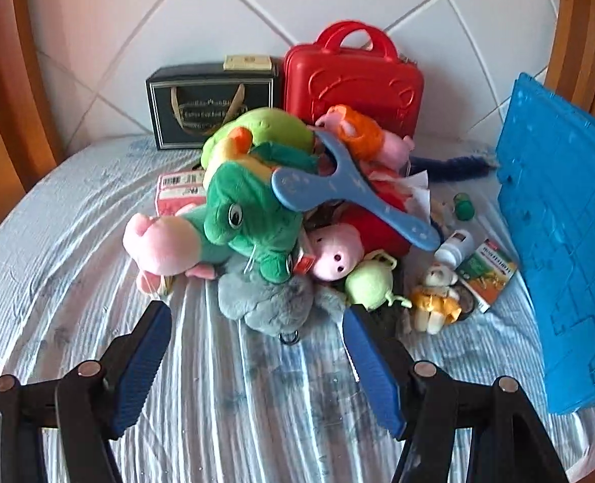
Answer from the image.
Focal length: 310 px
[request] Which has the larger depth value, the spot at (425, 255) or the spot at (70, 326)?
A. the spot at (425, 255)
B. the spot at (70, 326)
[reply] A
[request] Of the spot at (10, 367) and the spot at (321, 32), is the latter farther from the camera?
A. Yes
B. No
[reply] A
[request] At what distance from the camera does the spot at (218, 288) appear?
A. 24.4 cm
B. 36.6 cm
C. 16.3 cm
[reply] B
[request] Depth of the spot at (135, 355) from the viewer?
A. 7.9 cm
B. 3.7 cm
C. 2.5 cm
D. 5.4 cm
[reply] A
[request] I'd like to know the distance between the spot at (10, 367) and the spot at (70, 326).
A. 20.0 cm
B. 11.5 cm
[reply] B
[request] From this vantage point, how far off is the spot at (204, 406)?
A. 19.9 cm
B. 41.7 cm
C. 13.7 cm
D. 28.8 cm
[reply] D
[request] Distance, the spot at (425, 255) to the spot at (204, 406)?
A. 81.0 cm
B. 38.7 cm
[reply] B
